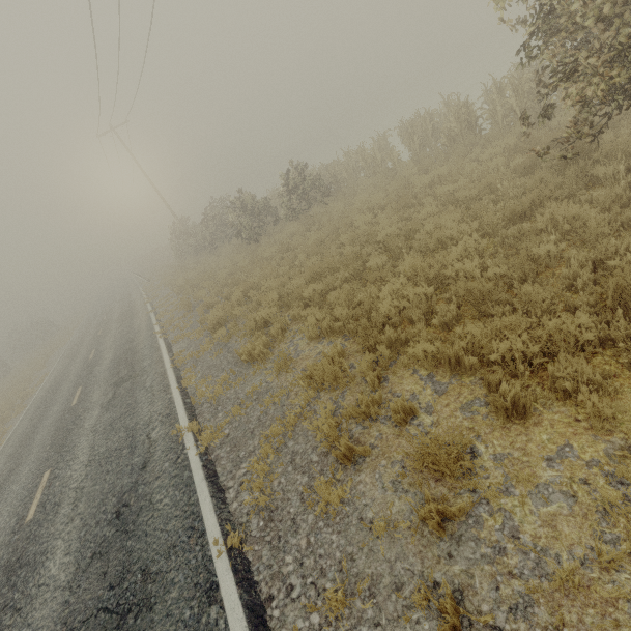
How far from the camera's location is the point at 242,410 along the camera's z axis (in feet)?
21.2

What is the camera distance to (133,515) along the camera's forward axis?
210 inches

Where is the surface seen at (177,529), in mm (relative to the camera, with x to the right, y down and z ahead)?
(-1930, 2991, 4633)

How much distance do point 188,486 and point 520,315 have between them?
18.3 ft

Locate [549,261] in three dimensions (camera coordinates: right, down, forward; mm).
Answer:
(3722, -862, 5351)

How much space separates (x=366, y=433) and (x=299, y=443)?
3.57 ft

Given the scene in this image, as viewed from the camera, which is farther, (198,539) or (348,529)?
(198,539)

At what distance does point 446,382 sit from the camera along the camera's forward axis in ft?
14.9

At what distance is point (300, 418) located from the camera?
17.8ft

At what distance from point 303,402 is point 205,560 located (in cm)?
250

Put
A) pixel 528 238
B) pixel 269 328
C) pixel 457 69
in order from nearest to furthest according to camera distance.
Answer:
1. pixel 528 238
2. pixel 269 328
3. pixel 457 69

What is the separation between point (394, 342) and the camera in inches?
223

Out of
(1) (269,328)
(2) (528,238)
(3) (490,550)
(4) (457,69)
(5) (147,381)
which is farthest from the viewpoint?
(4) (457,69)

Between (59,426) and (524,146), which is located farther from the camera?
(59,426)

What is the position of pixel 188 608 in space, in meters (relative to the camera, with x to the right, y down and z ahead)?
(-1.40, 3.21, 3.65)

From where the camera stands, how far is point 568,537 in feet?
8.86

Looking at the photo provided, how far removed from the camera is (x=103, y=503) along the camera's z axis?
600 cm

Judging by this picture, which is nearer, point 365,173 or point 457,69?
point 365,173

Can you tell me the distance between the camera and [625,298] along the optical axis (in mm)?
3948

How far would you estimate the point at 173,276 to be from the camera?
25.3m
